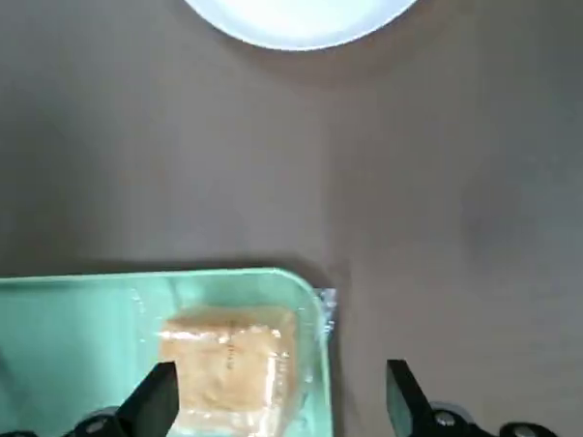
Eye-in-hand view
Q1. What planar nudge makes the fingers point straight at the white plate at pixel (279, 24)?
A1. Left 0.7 cm and up 17.0 cm

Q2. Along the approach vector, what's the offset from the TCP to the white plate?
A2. 8.5 cm

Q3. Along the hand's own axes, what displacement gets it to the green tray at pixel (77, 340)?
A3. Left 16.1 cm, down 3.8 cm and forward 11.5 cm

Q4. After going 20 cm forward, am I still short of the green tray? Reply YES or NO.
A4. NO

